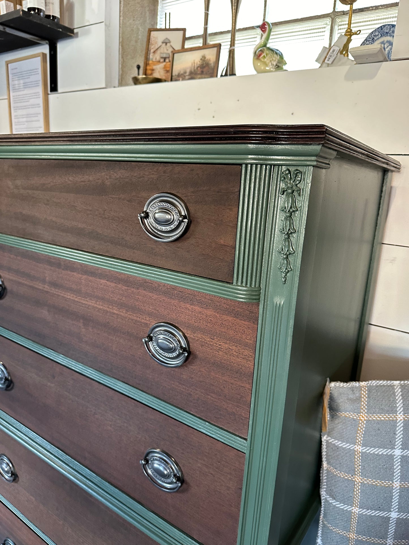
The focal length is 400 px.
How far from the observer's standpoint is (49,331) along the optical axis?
0.91 metres

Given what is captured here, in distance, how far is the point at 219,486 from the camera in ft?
2.26

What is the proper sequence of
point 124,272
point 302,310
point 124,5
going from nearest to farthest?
point 302,310
point 124,272
point 124,5

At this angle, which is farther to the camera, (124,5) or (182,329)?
(124,5)

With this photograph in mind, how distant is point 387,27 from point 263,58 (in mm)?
345

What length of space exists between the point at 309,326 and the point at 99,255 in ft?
1.38

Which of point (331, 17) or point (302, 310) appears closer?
point (302, 310)

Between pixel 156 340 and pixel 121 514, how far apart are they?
0.42 m

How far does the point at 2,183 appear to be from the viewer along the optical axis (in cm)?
96

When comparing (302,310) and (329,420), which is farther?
(329,420)

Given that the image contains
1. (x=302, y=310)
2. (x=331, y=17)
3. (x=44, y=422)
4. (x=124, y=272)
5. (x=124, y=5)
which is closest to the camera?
(x=302, y=310)

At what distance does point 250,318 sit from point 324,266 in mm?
163

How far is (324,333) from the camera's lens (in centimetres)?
74

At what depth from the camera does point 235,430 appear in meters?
0.66

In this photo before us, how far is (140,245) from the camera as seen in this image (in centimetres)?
72

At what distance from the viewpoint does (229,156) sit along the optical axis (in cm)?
58

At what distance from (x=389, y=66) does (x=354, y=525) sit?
105 centimetres

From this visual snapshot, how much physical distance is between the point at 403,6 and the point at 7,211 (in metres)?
1.08

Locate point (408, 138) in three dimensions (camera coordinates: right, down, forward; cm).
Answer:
(51, -34, 100)

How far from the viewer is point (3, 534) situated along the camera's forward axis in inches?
47.1

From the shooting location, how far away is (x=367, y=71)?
1019 millimetres

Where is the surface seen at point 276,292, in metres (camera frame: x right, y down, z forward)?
(0.11, 0.03, 0.59)

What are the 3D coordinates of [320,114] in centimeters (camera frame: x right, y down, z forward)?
(32, -44, 111)
